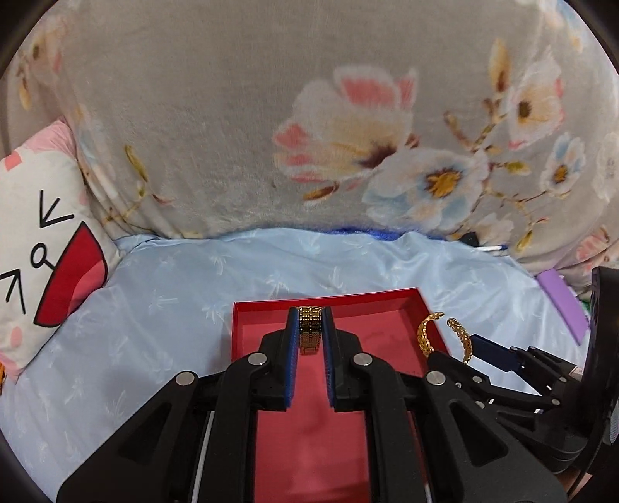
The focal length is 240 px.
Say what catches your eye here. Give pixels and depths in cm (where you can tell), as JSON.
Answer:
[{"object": "light blue sheet", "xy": [174, 290], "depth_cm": 30.0}, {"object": "shallow red box", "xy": [387, 305], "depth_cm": 31.1}, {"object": "cartoon-face pillow", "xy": [42, 240]}, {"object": "gold link band", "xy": [310, 329]}, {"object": "grey floral blanket", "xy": [270, 115], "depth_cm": 25.0}]

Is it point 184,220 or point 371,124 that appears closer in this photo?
point 371,124

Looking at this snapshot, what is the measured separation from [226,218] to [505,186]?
50.6cm

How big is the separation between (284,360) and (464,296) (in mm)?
365

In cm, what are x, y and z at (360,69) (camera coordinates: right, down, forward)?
(5.6, -20.0, 20.2)

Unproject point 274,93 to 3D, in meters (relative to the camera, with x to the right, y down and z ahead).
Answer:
(-0.040, -0.180, 0.226)

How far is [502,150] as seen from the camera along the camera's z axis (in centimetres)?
26.0

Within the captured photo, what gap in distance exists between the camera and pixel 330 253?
0.373 meters

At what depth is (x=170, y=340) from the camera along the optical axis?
0.817 feet

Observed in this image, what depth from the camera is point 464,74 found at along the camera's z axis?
7.18 inches

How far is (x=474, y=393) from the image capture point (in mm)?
93

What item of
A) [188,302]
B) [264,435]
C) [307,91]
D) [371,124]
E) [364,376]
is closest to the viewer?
[364,376]

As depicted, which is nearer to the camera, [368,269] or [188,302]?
[188,302]

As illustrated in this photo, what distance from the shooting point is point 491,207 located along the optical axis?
0.361 metres

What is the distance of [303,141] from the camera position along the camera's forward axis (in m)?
0.280

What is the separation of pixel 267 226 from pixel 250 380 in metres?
0.353

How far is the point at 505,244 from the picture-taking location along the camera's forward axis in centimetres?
43.2

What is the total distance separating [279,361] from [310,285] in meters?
0.250
